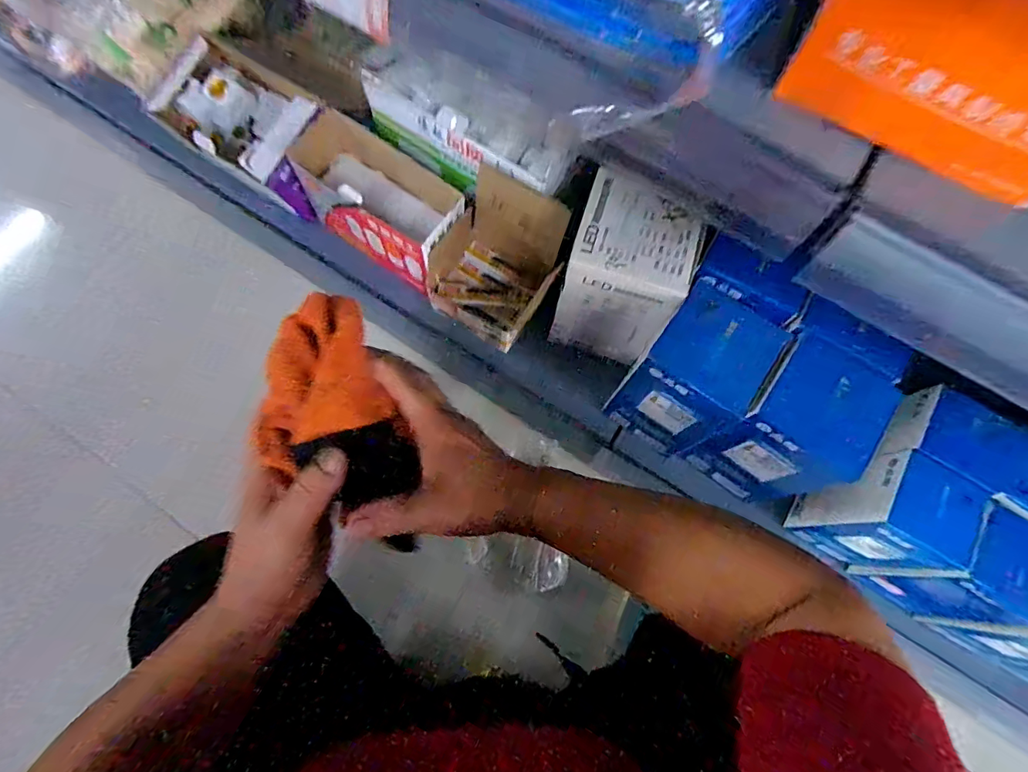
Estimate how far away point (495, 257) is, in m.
0.55
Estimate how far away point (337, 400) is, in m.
0.27
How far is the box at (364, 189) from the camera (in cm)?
63.3
